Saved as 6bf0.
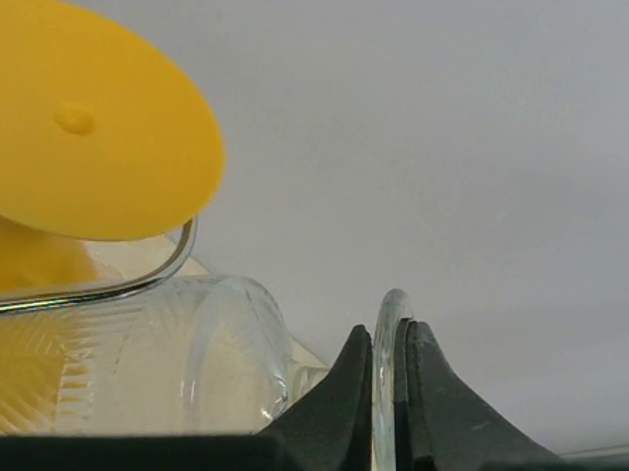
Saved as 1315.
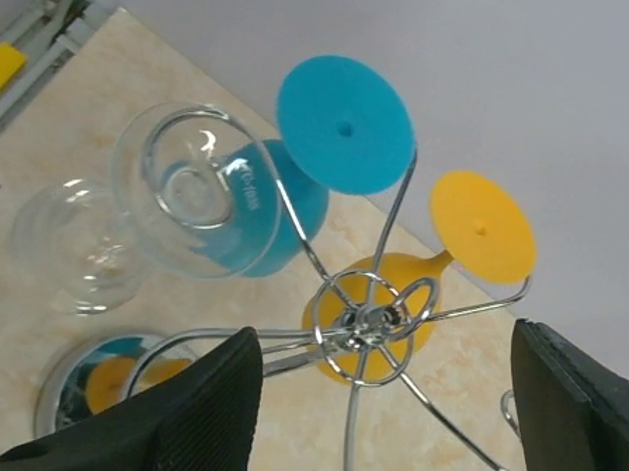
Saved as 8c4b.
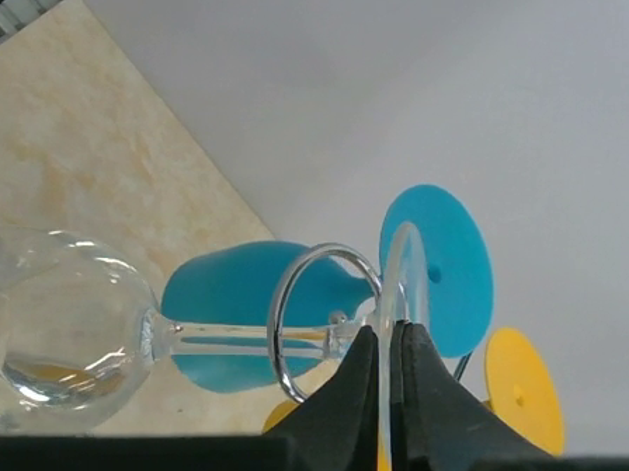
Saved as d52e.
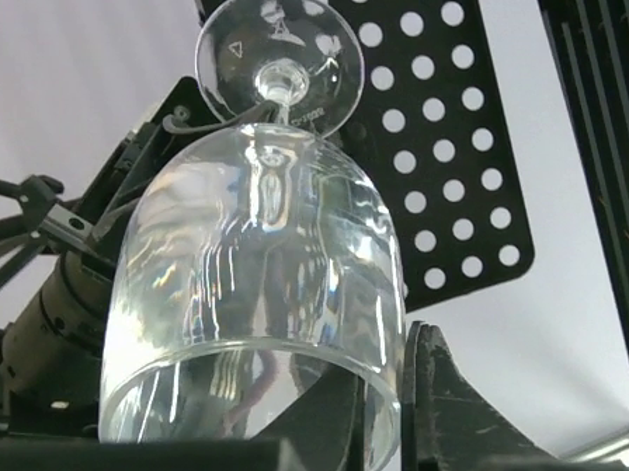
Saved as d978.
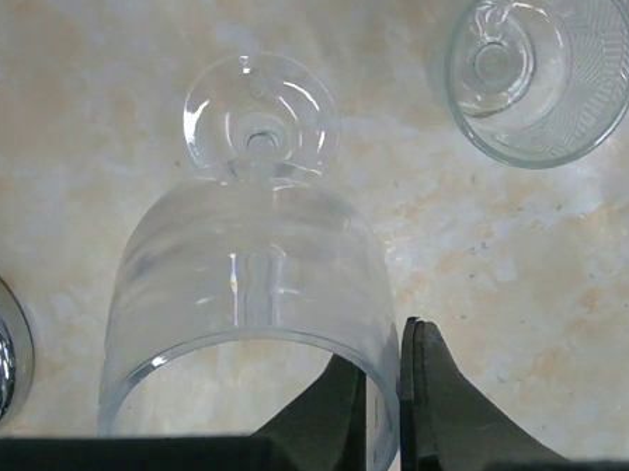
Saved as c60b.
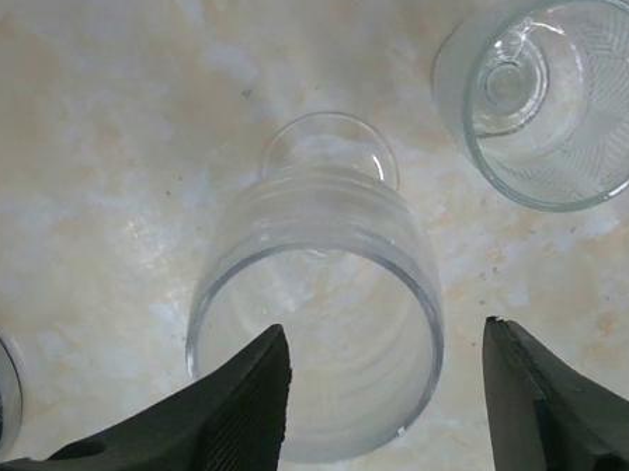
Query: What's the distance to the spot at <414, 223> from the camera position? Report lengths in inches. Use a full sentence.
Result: The z-distance from the camera to the spot at <414, 223> is 12.2 in.
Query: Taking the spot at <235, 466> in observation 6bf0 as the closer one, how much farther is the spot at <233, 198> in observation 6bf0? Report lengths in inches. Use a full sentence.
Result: Depth-wise, the spot at <233, 198> in observation 6bf0 exceeds the spot at <235, 466> in observation 6bf0 by 21.6 in.
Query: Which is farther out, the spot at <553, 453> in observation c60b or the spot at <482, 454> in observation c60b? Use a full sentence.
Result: Of the spot at <553, 453> in observation c60b and the spot at <482, 454> in observation c60b, the one farther from the camera is the spot at <482, 454> in observation c60b.
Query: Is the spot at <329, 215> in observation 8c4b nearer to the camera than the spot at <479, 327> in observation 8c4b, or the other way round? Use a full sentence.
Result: Of the spot at <329, 215> in observation 8c4b and the spot at <479, 327> in observation 8c4b, the one nearer the lens is the spot at <479, 327> in observation 8c4b.
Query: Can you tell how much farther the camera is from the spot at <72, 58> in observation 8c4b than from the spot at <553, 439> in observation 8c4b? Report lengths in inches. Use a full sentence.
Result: Relative to the camera, the spot at <72, 58> in observation 8c4b is deeper than the spot at <553, 439> in observation 8c4b by 9.5 in.
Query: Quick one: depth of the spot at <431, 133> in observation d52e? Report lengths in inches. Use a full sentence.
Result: The depth of the spot at <431, 133> in observation d52e is 24.2 in.
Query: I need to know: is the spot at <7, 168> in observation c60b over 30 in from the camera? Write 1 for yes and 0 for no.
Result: 0
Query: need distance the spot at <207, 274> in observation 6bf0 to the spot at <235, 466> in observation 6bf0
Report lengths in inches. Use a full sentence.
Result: The estimated distance from the spot at <235, 466> in observation 6bf0 to the spot at <207, 274> in observation 6bf0 is 25.5 in.
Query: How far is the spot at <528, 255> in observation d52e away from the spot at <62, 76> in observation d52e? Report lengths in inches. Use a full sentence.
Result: Measured point to point, the spot at <528, 255> in observation d52e and the spot at <62, 76> in observation d52e are 24.5 in apart.
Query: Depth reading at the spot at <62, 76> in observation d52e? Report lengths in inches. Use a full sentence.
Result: By my estimate, the spot at <62, 76> in observation d52e is 32.5 in from the camera.
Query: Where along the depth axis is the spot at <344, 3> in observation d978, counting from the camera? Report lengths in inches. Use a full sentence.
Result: In camera coordinates, the spot at <344, 3> in observation d978 has a depth of 12.0 in.
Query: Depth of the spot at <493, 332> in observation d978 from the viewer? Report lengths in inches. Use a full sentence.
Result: The z-distance from the camera to the spot at <493, 332> in observation d978 is 13.8 in.
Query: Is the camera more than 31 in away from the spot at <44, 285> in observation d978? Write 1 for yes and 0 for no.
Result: 0
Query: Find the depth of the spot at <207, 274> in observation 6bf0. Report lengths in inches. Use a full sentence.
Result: Seen from the camera, the spot at <207, 274> in observation 6bf0 lies at a depth of 26.4 in.
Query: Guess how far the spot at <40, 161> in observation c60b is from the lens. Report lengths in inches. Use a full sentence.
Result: The spot at <40, 161> in observation c60b is at a depth of 12.3 in.
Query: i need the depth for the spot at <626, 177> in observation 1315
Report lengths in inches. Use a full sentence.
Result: In camera coordinates, the spot at <626, 177> in observation 1315 has a depth of 24.3 in.
